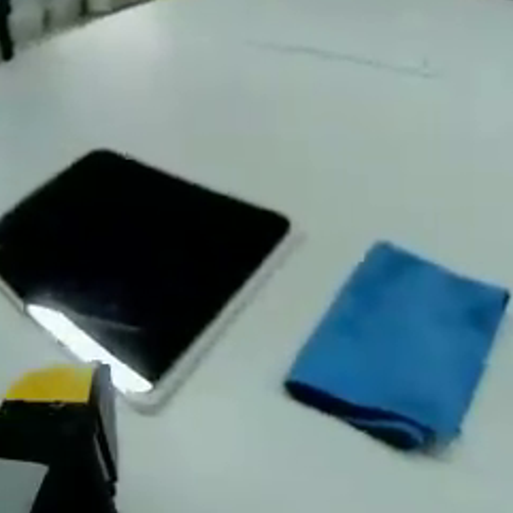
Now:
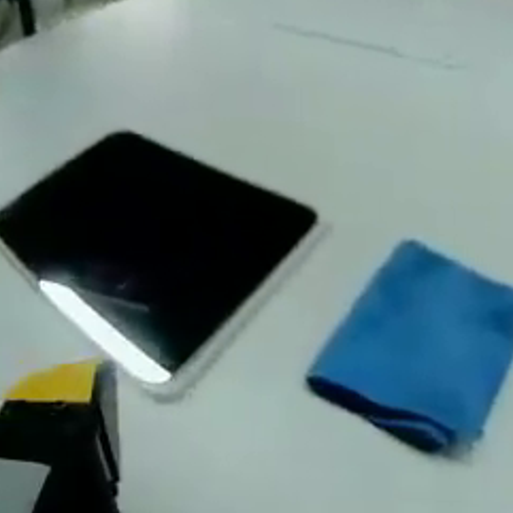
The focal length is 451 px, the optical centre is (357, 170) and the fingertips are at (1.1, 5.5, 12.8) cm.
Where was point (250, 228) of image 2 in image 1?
[225, 239]
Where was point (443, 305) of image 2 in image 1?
[418, 305]
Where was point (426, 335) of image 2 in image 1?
[402, 335]
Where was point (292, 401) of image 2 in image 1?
[271, 405]
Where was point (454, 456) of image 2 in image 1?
[432, 454]
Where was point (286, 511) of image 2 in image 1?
out of view
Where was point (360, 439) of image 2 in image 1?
[340, 441]
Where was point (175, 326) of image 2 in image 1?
[155, 338]
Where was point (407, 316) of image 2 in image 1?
[381, 316]
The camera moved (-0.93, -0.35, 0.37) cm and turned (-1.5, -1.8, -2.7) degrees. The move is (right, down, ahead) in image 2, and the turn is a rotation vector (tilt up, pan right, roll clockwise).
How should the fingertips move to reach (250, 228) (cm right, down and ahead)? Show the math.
In image 1: (225, 239)
Lens distortion: too large to triangulate
Depth by eye ~ 28.2 cm
Right of the camera ~ -6.9 cm
Down from the camera ~ 3.7 cm
From the fingertips = (right, down, depth) - fingertips = (-6.9, 3.7, 28.2) - (1.1, 5.5, 12.8) = (-8.0, -1.8, 15.4) cm
Between the fingers? no
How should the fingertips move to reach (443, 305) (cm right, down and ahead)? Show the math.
In image 1: (418, 305)
Lens distortion: too large to triangulate
Depth by eye ~ 22.5 cm
Right of the camera ~ 4.5 cm
Down from the camera ~ 7.0 cm
From the fingertips = (right, down, depth) - fingertips = (4.5, 7.0, 22.5) - (1.1, 5.5, 12.8) = (3.4, 1.5, 9.7) cm
Between the fingers? no
